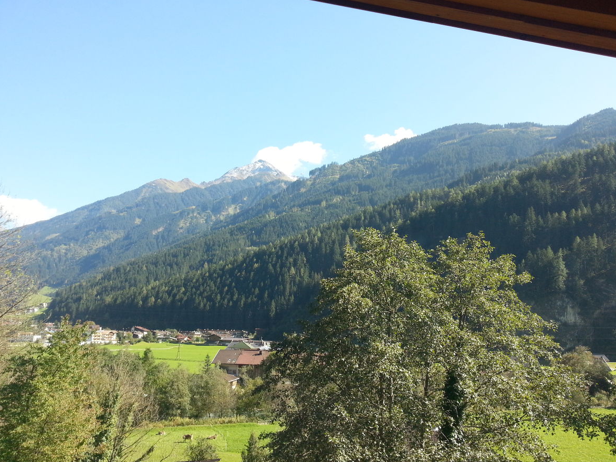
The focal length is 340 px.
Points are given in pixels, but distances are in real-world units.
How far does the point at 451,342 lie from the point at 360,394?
4172 mm

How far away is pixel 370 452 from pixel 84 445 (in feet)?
44.2

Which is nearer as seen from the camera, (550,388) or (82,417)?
(550,388)

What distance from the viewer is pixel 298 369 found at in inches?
522

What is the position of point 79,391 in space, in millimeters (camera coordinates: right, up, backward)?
(-11316, -7954, -16898)

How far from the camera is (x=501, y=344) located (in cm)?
1411

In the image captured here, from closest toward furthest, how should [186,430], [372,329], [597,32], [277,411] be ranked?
[597,32] → [372,329] → [277,411] → [186,430]

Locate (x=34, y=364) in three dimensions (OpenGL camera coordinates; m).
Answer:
(-12.98, -6.33, -16.20)

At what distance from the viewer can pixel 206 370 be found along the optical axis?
53.2m

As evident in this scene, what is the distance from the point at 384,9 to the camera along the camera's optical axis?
2.42 m

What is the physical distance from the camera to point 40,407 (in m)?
14.4

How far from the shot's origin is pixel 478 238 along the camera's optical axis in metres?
16.5

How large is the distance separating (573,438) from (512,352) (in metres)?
23.9

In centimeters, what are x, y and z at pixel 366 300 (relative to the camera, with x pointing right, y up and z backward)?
(196, -232, -1143)

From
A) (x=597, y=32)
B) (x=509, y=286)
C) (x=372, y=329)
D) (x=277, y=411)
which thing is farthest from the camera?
(x=509, y=286)

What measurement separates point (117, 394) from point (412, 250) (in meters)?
17.5

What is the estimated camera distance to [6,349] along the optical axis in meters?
18.9

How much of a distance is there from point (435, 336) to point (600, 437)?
3334 cm

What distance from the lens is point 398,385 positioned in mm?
10844

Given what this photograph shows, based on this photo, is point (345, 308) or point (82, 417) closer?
point (345, 308)

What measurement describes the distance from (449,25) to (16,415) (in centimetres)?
2032

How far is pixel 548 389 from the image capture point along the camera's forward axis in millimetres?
12734

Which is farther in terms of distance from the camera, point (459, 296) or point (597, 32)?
point (459, 296)
